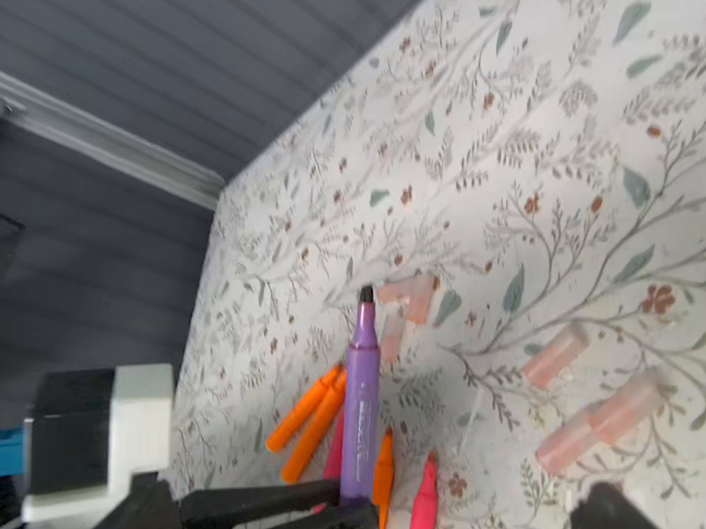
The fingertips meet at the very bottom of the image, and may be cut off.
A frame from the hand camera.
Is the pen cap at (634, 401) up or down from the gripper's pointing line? down
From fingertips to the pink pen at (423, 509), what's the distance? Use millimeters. 248
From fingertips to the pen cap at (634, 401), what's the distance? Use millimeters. 195
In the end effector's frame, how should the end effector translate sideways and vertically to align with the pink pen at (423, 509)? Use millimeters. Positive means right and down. 33, 201
